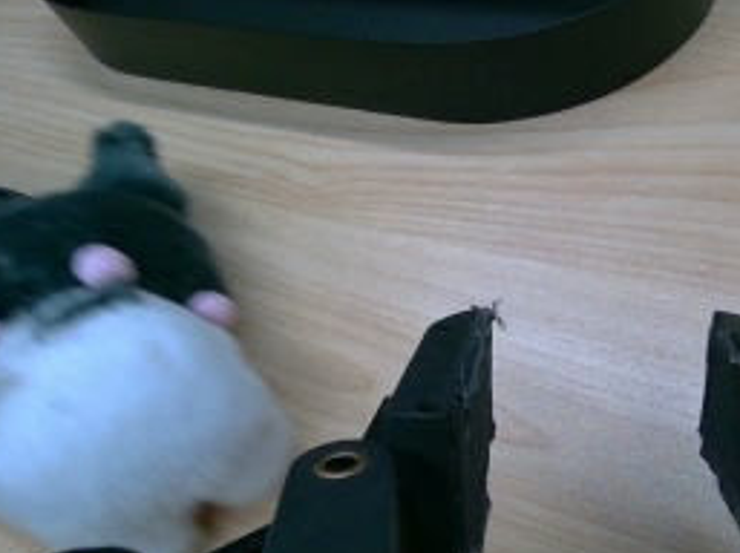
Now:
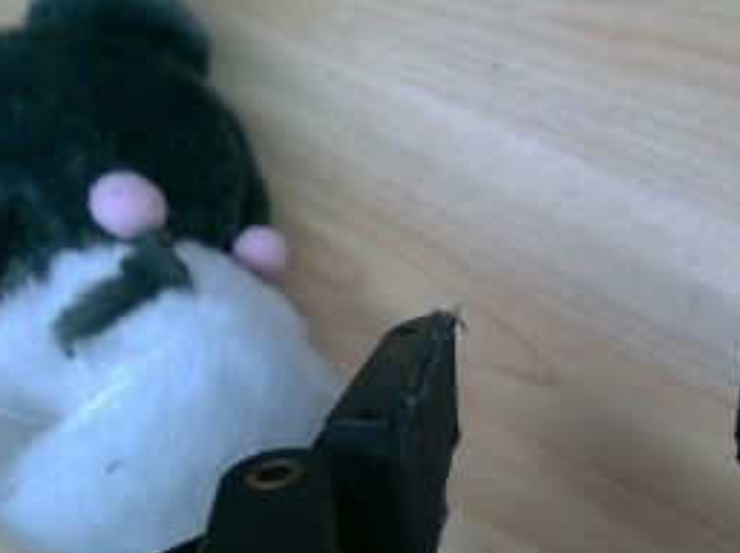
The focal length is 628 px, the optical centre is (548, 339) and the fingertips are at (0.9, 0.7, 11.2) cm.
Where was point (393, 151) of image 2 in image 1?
[392, 281]
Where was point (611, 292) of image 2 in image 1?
[586, 360]
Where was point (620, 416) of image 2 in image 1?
[606, 466]
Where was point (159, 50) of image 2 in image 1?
[148, 198]
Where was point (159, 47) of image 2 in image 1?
[148, 196]
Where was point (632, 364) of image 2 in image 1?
[612, 419]
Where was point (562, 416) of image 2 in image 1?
[552, 473]
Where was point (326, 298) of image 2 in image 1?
[337, 398]
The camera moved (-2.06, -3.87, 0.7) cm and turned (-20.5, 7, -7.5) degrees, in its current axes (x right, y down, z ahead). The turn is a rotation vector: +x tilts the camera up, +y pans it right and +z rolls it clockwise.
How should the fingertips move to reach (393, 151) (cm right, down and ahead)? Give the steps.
In image 1: (392, 281)
Lens distortion: small
Without the rotation = (392, 281) rotated by (20.5, -7, 7.5) degrees = (310, -2)
Disparity in y = -2 - 151 = -153 px
Pixels from centre = -2 - 339 = -341 px
Depth = (focal length * move down - pixels from centre * move ahead) / disparity = (628 * (-3.87) - (-341) * 0.7) / (-153) = (-2430.36 - (-238.7)) / (-153) = -2191.66 / (-153) = 14.3 cm
Right of the camera = (x - centre x) * depth / focal length = (393 - 548) * 14.3 / 628 = -3.5 cm
Down from the camera = (y - centre y) * depth / focal length = (151 - 339) * 14.3 / 628 = -4.3 cm
Offset = (right, down, depth) - fingertips = (-3.5, -4.3, 14.3) - (0.9, 0.7, 11.2) = (-4.4, -5.0, 3.1) cm
Between the fingers? no
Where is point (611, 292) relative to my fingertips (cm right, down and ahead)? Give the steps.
In image 1: (586, 360)
Lens distortion: small
Without the rotation = (586, 360) rotated by (20.5, -7, 7.5) degrees = (521, 128)
Disparity in y = 128 - 292 = -164 px
Pixels from centre = 128 - 339 = -211 px
Depth = (focal length * move down - pixels from centre * move ahead) / disparity = (628 * (-3.87) - (-211) * 0.7) / (-164) = (-2430.36 - (-147.7)) / (-164) = -2282.66 / (-164) = 13.9 cm
Right of the camera = (x - centre x) * depth / focal length = (611 - 548) * 13.9 / 628 = 1.4 cm
Down from the camera = (y - centre y) * depth / focal length = (292 - 339) * 13.9 / 628 = -1.0 cm
Offset = (right, down, depth) - fingertips = (1.4, -1.0, 13.9) - (0.9, 0.7, 11.2) = (0.5, -1.7, 2.7) cm
Between the fingers? no
